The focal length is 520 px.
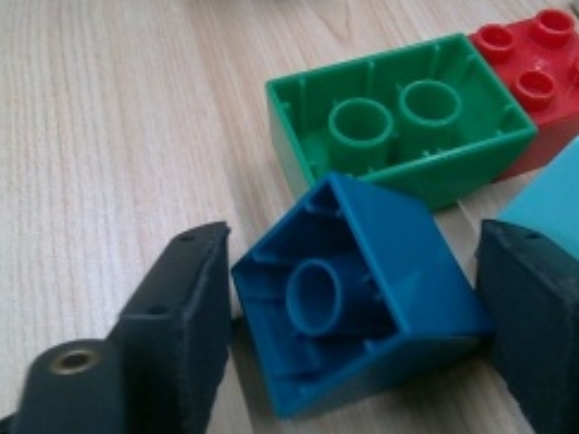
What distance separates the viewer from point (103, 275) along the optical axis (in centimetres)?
11.6

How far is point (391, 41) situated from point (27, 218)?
110mm

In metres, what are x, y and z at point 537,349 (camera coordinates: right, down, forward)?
(0.035, 0.019, 0.071)

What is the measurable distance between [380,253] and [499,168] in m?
0.050

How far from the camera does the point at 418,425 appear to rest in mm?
96

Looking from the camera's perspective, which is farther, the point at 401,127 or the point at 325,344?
the point at 401,127

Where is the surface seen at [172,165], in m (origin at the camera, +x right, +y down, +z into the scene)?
(-0.029, -0.013, 0.132)

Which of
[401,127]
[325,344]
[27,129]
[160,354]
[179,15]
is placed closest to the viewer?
[160,354]

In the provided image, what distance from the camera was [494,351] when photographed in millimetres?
85

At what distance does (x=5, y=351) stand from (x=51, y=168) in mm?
47

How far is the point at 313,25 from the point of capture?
0.159 metres

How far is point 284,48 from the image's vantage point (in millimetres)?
153

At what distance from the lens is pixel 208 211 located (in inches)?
4.88

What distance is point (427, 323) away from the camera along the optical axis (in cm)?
7.2

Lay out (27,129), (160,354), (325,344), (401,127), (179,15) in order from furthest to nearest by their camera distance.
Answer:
(179,15) > (27,129) > (401,127) > (325,344) > (160,354)

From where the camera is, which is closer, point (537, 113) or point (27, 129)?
point (537, 113)

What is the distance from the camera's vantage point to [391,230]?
0.081 metres

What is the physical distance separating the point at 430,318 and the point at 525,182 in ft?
0.219

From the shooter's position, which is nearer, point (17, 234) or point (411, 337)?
point (411, 337)

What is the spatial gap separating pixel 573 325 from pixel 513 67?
0.074m

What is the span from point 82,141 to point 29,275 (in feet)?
0.126

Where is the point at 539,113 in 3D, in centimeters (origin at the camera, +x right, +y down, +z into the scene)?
(5.5, -2.3, 11.1)

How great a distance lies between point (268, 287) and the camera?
9.2 cm
